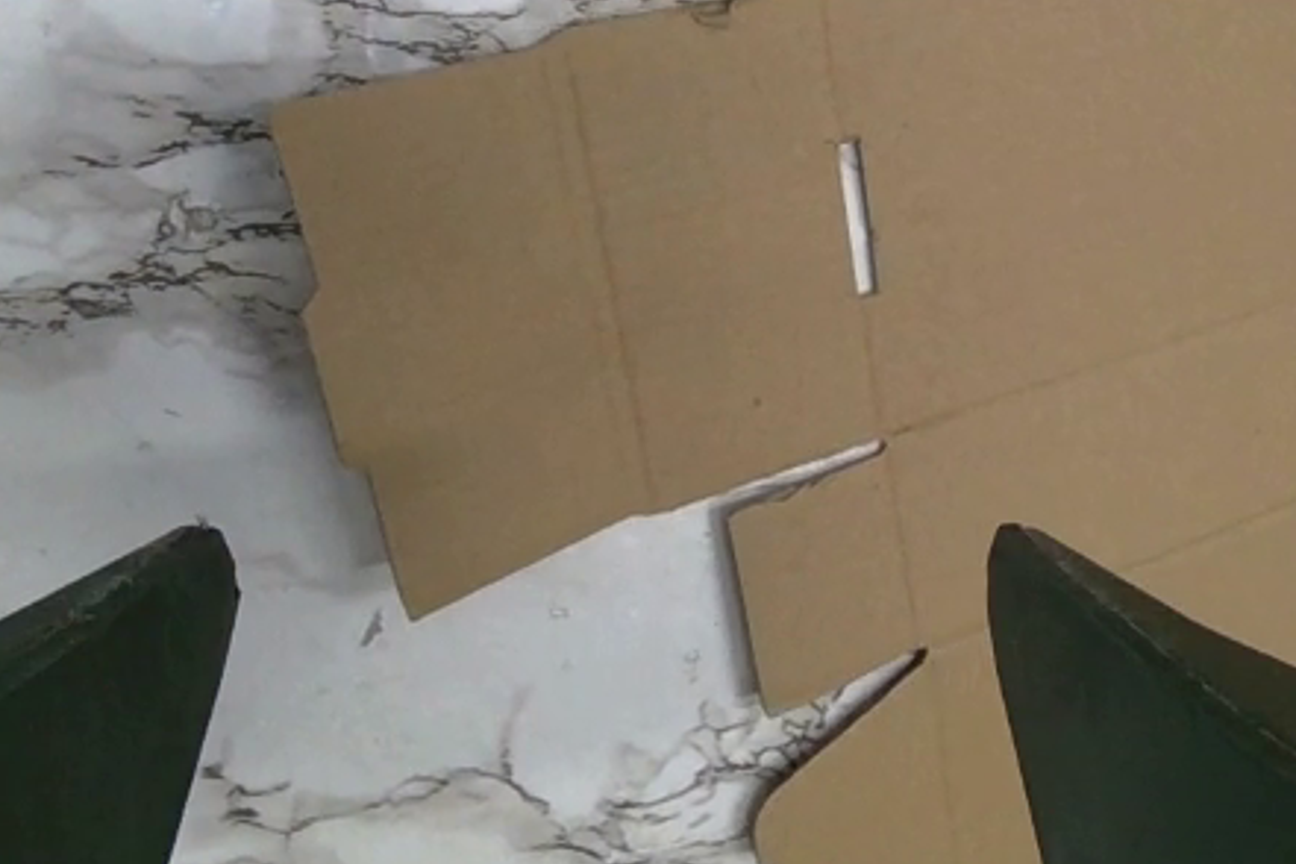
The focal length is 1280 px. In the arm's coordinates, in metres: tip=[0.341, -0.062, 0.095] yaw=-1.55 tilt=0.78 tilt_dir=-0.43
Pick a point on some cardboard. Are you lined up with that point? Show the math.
Cardboard: pixel (1229, 39)
Where the gripper would land if it went straight down: (438, 426)
Offset right in the image ≈ 0.174 m
Offset up in the image ≈ 0.070 m
Image right, in the arm's axes = (cos(yaw), sin(yaw)) = (cos(-1.55), sin(-1.55)) = (0.021, -1.000)
Image up, in the arm's axes = (-sin(yaw), cos(yaw)) = (1.000, 0.021)
Move = offset right × image right + offset up × image up = 0.174 × (0.021, -1.000) + 0.070 × (1.000, 0.021) = (0.074, -0.173) m
Target = tip + move = (0.341, -0.062) + (0.074, -0.173) = (0.415, -0.235) m
Length of the move = √(0.074² + (-0.173)²) = 0.188 m
Lined up (within 0.02 m)? 0.188 ≥ 0.02, so no
